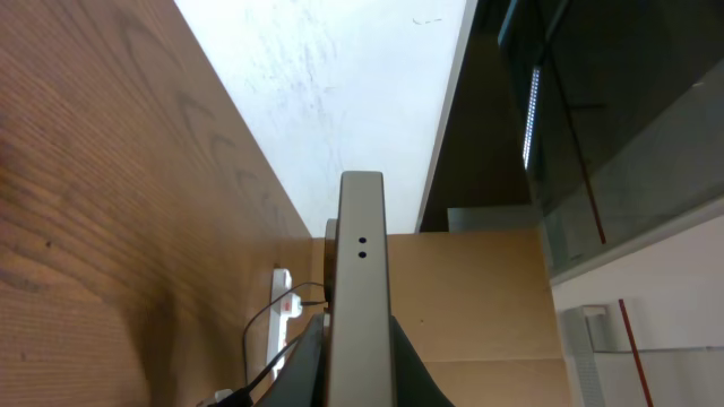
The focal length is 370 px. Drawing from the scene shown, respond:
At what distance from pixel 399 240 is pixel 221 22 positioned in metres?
0.904

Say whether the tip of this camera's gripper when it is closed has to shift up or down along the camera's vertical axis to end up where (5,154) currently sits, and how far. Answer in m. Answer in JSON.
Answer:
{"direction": "up", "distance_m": 0.066}

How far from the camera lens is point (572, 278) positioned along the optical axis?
2.140 meters

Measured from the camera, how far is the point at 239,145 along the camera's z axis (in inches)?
25.24

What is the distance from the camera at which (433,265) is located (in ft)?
3.918

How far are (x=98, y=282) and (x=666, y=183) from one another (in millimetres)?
2828

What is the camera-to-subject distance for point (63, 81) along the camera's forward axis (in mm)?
279

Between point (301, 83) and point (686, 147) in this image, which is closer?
point (301, 83)

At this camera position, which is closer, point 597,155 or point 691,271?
point 691,271

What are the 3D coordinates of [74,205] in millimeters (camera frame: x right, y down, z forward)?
(-227, 1, 284)

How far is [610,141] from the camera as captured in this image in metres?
2.624

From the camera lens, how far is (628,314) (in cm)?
279.1

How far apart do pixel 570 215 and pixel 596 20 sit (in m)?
1.494

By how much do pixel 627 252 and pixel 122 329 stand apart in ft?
6.666

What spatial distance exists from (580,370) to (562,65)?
8.227 ft

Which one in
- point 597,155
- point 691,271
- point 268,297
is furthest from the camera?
point 597,155

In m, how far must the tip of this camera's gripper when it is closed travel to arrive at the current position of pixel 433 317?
1.106

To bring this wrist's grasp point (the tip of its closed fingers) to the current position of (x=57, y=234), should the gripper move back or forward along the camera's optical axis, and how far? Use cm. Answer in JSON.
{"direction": "forward", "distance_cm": 17.3}

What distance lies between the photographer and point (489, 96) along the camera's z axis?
8.035 ft

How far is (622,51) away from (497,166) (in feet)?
4.076

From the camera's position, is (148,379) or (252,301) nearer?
(148,379)

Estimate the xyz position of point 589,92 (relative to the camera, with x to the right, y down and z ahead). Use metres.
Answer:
(1.709, -0.851, 2.770)

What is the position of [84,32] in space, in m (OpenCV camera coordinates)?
(-0.231, -0.141, 0.299)

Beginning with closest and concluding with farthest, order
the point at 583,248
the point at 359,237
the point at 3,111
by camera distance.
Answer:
the point at 359,237, the point at 3,111, the point at 583,248

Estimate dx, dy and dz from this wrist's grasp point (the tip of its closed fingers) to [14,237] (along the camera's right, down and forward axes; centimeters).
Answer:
(-22.7, -1.2, 14.2)

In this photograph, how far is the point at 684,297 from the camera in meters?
2.482

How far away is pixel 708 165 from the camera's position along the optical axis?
198.1cm
